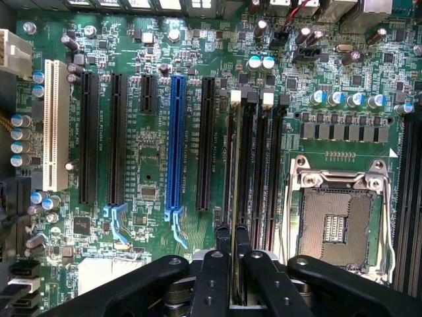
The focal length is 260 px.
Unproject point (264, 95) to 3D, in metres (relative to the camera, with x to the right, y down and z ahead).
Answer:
(0.034, -0.041, 0.163)

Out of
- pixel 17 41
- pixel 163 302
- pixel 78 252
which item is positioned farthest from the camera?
pixel 78 252

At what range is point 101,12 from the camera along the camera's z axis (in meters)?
0.177

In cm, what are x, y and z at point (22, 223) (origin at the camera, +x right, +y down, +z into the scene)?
(-13.0, 4.3, 17.7)

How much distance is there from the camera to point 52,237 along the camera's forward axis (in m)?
0.187

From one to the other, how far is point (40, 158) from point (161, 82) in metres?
0.102

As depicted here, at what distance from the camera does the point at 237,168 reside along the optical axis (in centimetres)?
18.0

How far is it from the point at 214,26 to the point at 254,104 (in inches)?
2.50

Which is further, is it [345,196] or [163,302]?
[345,196]

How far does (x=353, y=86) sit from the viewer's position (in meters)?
0.180

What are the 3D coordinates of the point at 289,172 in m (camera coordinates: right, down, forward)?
(0.056, 0.007, 0.182)

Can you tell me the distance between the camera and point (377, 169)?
0.600 ft

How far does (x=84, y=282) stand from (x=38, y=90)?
136 mm

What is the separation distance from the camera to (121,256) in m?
0.187

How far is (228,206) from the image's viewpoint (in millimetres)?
184

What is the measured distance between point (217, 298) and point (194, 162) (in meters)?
0.114

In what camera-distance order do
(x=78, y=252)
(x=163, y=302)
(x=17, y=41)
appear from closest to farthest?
1. (x=163, y=302)
2. (x=17, y=41)
3. (x=78, y=252)

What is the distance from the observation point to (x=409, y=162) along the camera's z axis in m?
0.178

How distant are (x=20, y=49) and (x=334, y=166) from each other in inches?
8.85

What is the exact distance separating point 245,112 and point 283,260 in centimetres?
10.8

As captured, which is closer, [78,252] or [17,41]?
[17,41]

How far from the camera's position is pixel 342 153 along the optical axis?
18.2 cm

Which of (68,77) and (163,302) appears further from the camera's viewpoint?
(68,77)
